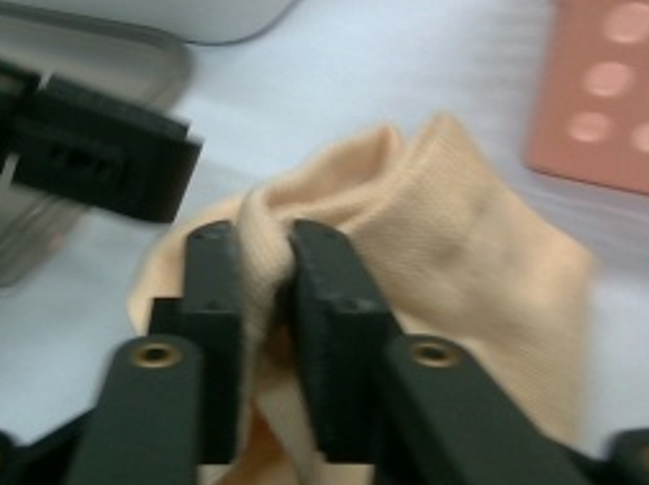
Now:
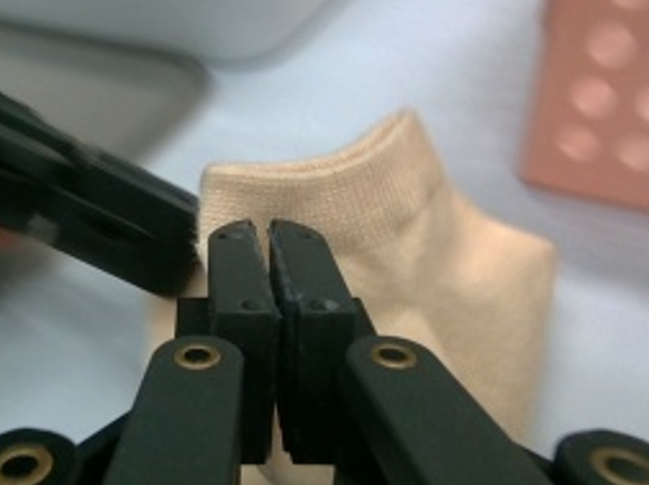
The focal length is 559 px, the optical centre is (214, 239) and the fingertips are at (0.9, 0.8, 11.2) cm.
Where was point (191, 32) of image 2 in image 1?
[170, 11]
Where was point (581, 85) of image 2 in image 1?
[595, 70]
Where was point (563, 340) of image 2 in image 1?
[598, 341]
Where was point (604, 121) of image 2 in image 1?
[620, 107]
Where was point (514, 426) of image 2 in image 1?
[556, 425]
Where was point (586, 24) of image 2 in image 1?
[604, 3]
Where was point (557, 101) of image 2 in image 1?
[569, 86]
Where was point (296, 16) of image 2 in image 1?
out of view
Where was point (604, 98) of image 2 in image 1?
[621, 83]
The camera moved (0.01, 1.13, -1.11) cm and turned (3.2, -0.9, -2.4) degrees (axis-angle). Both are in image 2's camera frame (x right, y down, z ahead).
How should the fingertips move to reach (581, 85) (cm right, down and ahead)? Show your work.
Match in image 1: (595, 70)
Lens distortion: small
Corrected for the turn = (595, 70) rotated by (-3.2, 0.9, 2.4) degrees = (608, 118)
Parallax in y = 118 − 85 = 33 px
Pixels from centre = 118 − 239 = -121 px
Depth = (focal length × move down − pixels from centre × move ahead) ÷ parallax = (559 × 1.13 − (-121) × (-1.11)) ÷ 33 = (631.67 − 134.31) ÷ 33 = 497.36 ÷ 33 = 15.1 cm
Right of the camera = (x − centre x) × depth ÷ focal length = (581 − 214) × 15.1 ÷ 559 = 9.9 cm
Down from the camera = (y − centre y) × depth ÷ focal length = (85 − 239) × 15.1 ÷ 559 = -4.2 cm
From the fingertips = (right, down, depth) − fingertips = (9.9, -4.2, 15.1) − (0.9, 0.8, 11.2) = (9.0, -5.0, 3.9) cm
Between the fingers? no
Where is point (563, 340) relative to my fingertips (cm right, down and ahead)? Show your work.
Match in image 1: (598, 341)
Lens distortion: small
Corrected for the turn = (598, 341) rotated by (-3.2, 0.9, 2.4) degrees = (611, 392)
Parallax in y = 392 − 340 = 52 px
Pixels from centre = 392 − 239 = 153 px
Depth = (focal length × move down − pixels from centre × move ahead) ÷ parallax = (559 × 1.13 − 153 × (-1.11)) ÷ 52 = (631.67 − (-169.83)) ÷ 52 = 801.5 ÷ 52 = 15.4 cm
Right of the camera = (x − centre x) × depth ÷ focal length = (563 − 214) × 15.4 ÷ 559 = 9.6 cm
Down from the camera = (y − centre y) × depth ÷ focal length = (340 − 239) × 15.4 ÷ 559 = 2.8 cm
From the fingertips = (right, down, depth) − fingertips = (9.6, 2.8, 15.4) − (0.9, 0.8, 11.2) = (8.7, 2.0, 4.2) cm
Between the fingers? no
